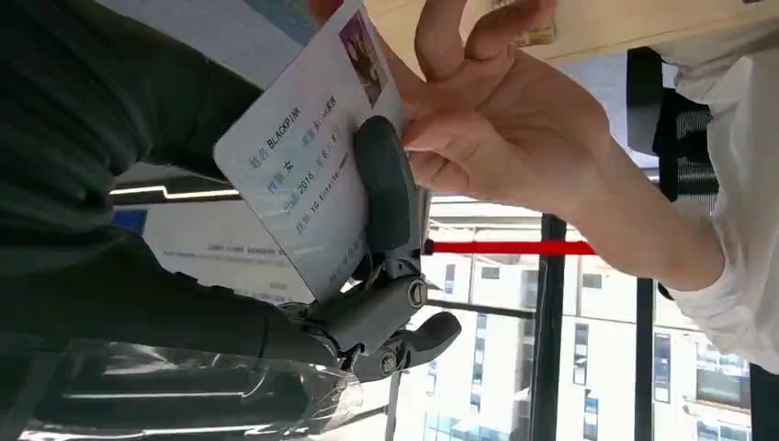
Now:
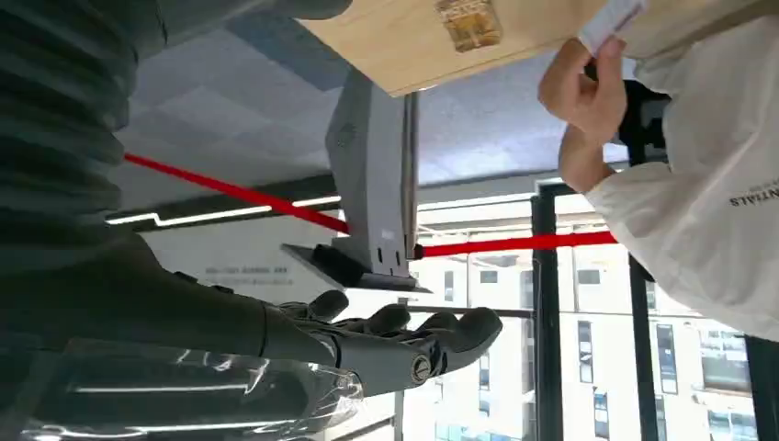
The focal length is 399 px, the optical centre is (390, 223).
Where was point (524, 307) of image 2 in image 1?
[525, 307]
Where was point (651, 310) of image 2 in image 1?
[654, 321]
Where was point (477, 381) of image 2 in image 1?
[470, 375]
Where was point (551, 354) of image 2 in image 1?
[548, 355]
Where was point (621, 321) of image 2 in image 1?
[619, 327]
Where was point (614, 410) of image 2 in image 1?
[604, 413]
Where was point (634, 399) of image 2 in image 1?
[629, 405]
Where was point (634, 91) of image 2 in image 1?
[670, 100]
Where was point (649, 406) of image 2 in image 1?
[643, 414]
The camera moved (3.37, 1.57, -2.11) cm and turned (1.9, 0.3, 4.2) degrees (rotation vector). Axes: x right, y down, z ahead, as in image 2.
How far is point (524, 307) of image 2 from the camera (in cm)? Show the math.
In image 1: (525, 307)
Lens distortion: small
Without the rotation = (525, 307) rotated by (-1.9, -0.3, -4.2) degrees = (530, 311)
Shift in x = 530 - 524 = 6 px, too small to triangulate
Depth ≈ 328.2 cm
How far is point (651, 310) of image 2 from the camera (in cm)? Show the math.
In image 1: (654, 321)
Lens distortion: small
Without the rotation = (654, 321) rotated by (-1.9, -0.3, -4.2) degrees = (660, 315)
Shift in x = 660 - 651 = 9 px, too small to triangulate
Depth ≈ 292.2 cm
